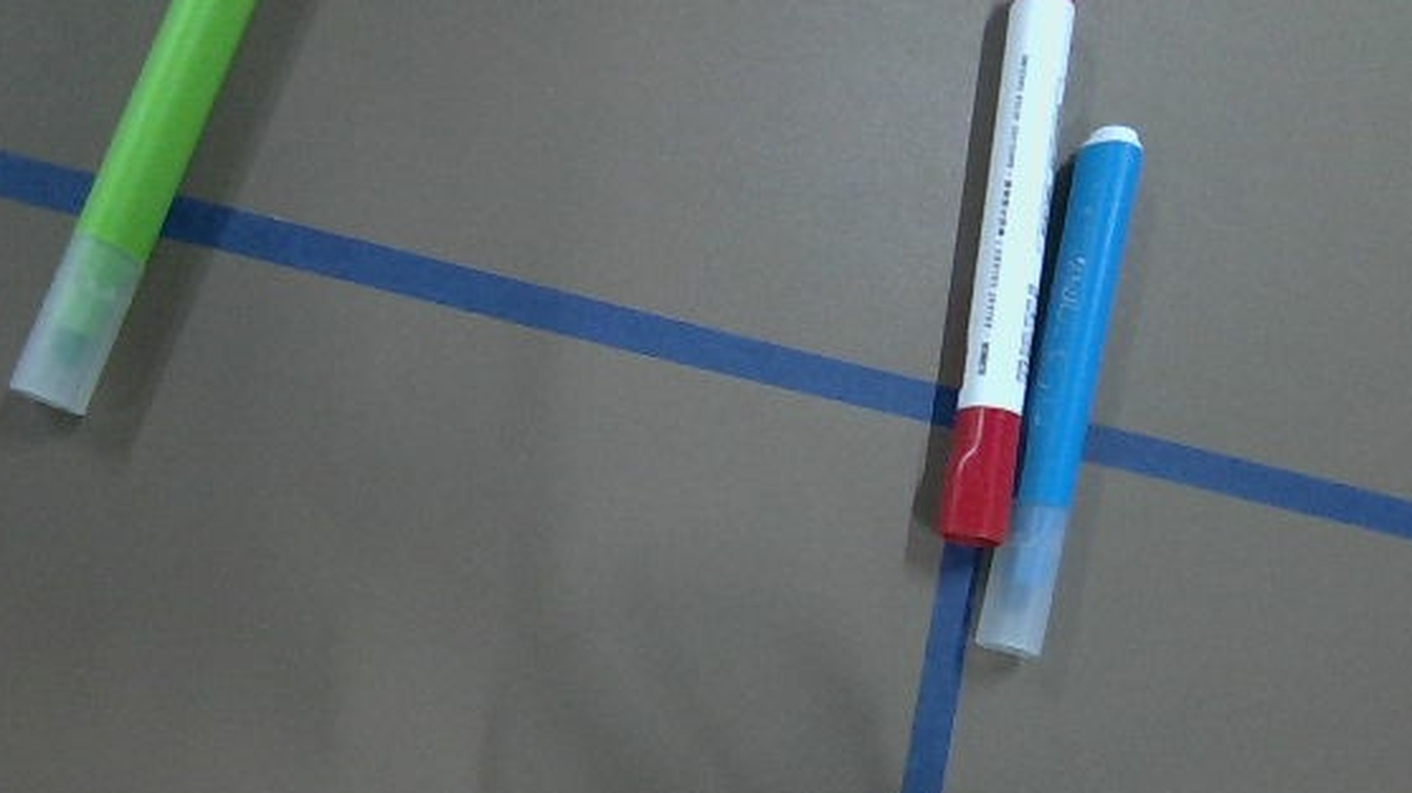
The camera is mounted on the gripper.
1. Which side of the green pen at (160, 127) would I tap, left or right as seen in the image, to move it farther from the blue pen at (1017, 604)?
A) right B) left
A
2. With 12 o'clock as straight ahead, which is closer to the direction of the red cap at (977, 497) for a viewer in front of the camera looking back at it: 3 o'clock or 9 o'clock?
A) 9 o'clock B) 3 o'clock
A
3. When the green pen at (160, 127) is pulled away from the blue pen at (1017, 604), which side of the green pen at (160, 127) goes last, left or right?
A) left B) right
B
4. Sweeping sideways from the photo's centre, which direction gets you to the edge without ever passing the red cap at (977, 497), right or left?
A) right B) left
B
